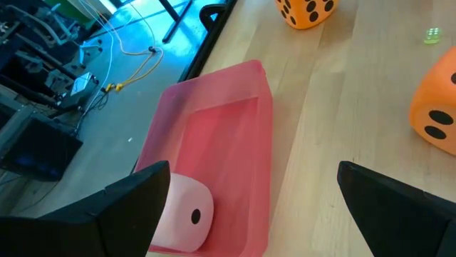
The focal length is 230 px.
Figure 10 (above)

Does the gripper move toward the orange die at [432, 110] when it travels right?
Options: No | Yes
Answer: Yes
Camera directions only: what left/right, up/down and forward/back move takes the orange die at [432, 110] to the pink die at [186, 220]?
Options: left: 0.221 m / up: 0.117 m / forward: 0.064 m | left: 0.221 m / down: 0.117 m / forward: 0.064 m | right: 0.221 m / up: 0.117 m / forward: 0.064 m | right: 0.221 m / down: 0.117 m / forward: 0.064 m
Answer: left: 0.221 m / down: 0.117 m / forward: 0.064 m
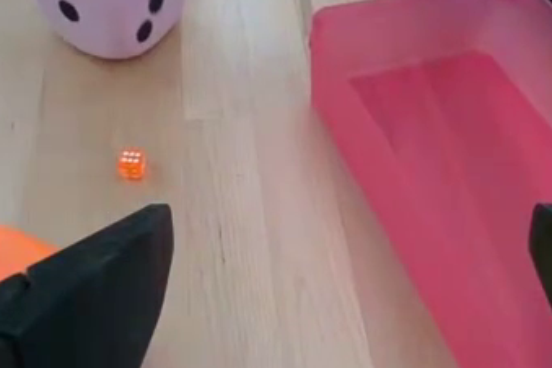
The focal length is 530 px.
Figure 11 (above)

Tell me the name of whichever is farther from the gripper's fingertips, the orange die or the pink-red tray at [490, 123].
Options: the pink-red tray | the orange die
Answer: the pink-red tray
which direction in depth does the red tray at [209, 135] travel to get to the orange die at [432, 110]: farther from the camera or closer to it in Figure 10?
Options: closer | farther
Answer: closer
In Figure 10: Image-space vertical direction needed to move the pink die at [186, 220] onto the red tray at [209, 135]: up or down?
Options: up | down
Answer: up
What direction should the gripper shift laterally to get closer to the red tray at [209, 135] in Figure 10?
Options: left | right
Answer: left
